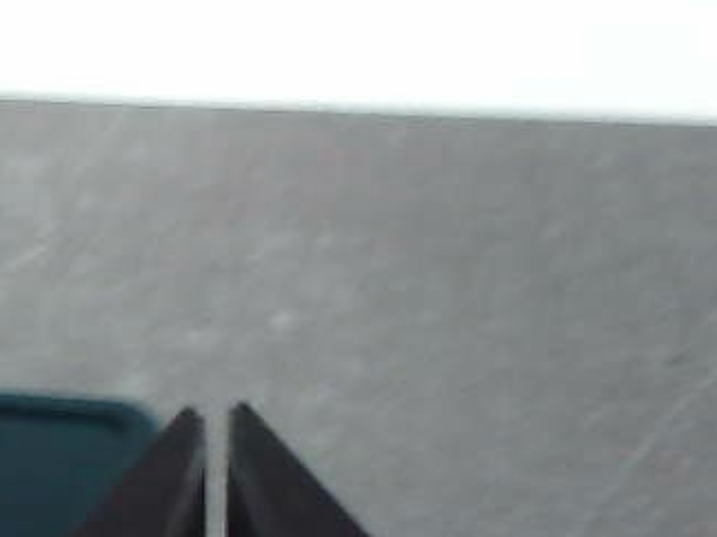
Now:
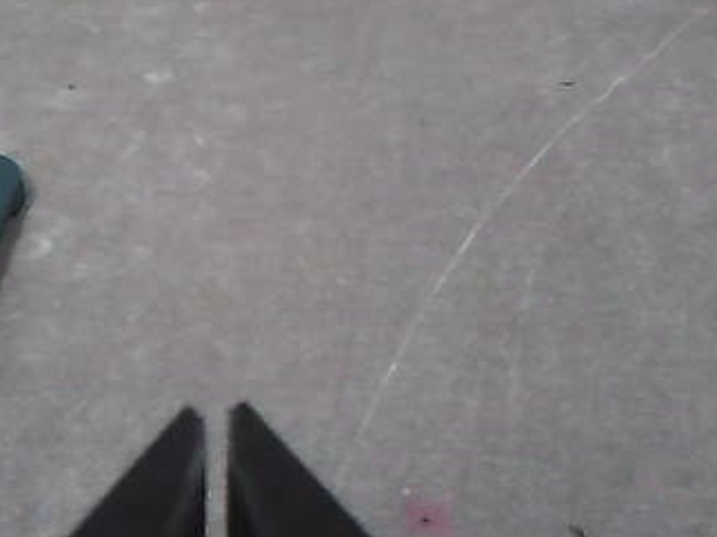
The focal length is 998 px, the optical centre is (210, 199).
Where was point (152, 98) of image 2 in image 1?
[278, 344]
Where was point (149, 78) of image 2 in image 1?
[276, 320]
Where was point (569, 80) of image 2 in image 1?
[677, 357]
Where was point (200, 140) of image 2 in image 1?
[321, 398]
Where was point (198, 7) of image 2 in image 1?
[322, 240]
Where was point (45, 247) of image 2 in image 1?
hidden
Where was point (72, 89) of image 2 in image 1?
[204, 328]
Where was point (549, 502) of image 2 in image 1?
out of view
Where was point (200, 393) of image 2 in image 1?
out of view
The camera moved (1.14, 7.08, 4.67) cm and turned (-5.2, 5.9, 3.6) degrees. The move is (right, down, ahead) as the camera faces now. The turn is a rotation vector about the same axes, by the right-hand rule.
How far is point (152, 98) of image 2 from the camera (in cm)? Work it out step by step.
Same point in image 1: (278, 344)
Lens distortion: small
Corrected for the turn = (278, 344) rotated by (5.2, -5.9, -3.6) degrees = (181, 251)
Disparity in y = 251 − 98 = 153 px
Pixels from centre = 251 − 199 = 52 px
Depth = (focal length × move down − pixels from centre × move ahead) ÷ disparity = (998 × 7.08 − 52 × 4.67) ÷ 153 = (7065.84 − 242.84) ÷ 153 = 6823 ÷ 153 = 44.6 cm
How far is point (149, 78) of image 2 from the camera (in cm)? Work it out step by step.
Same point in image 1: (276, 320)
Lens distortion: small
Corrected for the turn = (276, 320) rotated by (5.2, -5.9, -3.6) degrees = (178, 228)
Disparity in y = 228 − 78 = 150 px
Pixels from centre = 228 − 199 = 29 px
Depth = (focal length × move down − pixels from centre × move ahead) ÷ disparity = (998 × 7.08 − 29 × 4.67) ÷ 150 = (7065.84 − 135.43) ÷ 150 = 6930.41 ÷ 150 = 46.2 cm
